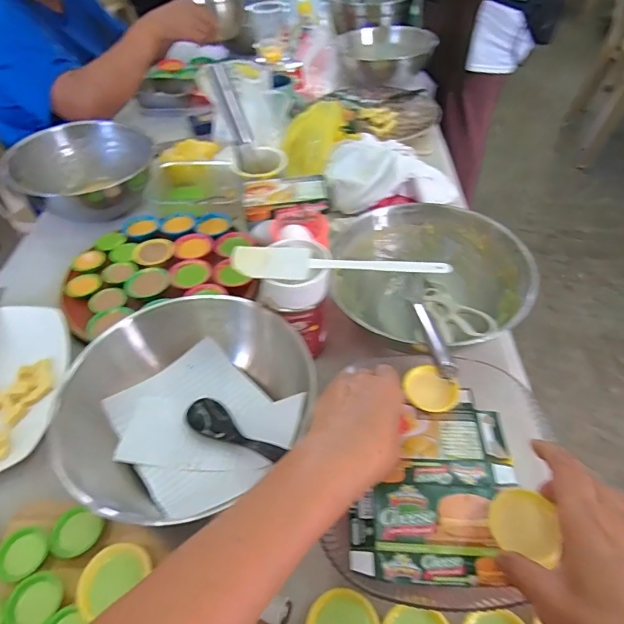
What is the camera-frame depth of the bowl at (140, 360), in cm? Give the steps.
Edges: (53, 408), (313, 406)
Real size across the line of sight ≈ 26.5 cm
Apparent size = √((313 − 53)² + (408 − 406)²) = 260 px
Focal length ≈ 430 px
Distance = focal length × real size / apparent size = 430 × 26.5 / 260 = 43.8 cm
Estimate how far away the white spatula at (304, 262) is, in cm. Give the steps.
Edges: (230, 262), (452, 269)
Real size across the line of sight ≈ 23.7 cm
Apparent size = √((452 − 230)² + (269 − 262)²) = 222 px
Distance = focal length × real size / apparent size = 430 × 23.7 / 222 = 45.9 cm
